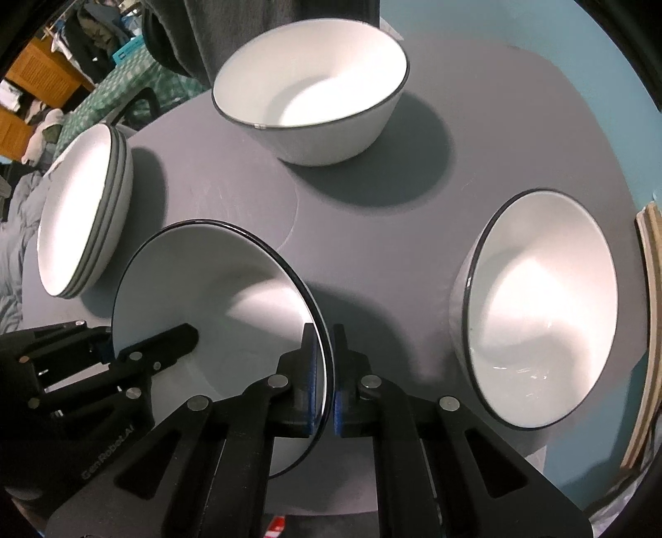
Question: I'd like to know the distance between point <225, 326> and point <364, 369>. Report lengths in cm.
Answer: 12.1

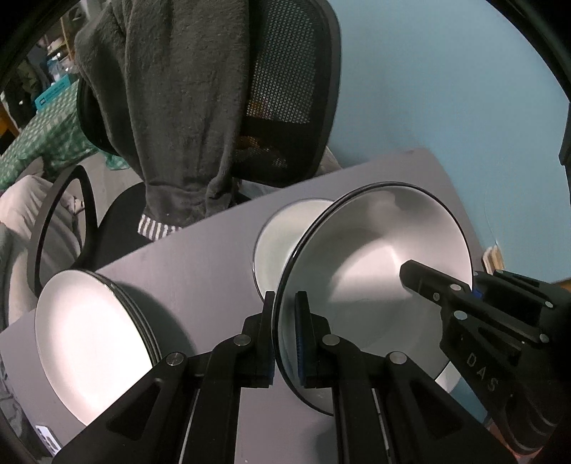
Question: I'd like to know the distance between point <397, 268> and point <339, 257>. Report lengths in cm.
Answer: 4.5

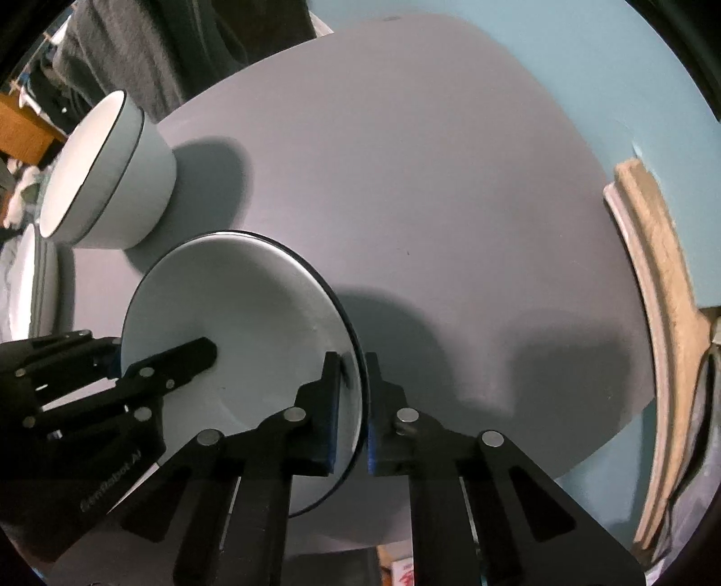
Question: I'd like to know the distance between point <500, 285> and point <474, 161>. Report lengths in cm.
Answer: 7.6

